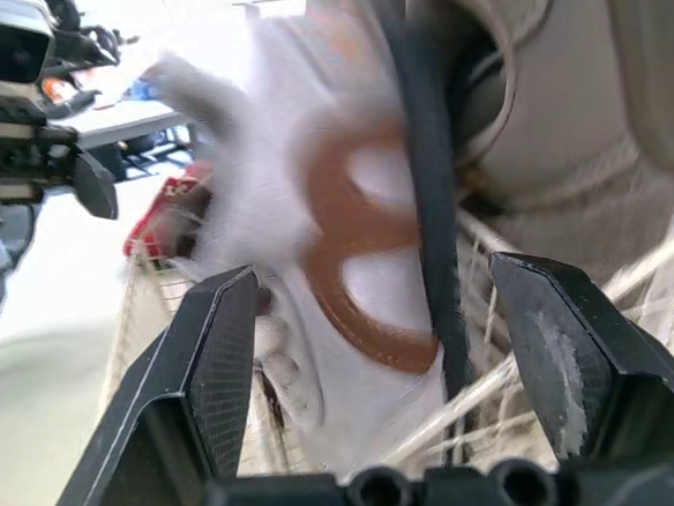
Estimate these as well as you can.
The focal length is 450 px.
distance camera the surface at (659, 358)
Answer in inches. approximately 2.4 in
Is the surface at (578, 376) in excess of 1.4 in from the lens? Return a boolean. true
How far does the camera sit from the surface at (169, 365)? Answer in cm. approximately 6.5 cm
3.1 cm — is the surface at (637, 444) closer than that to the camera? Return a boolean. false
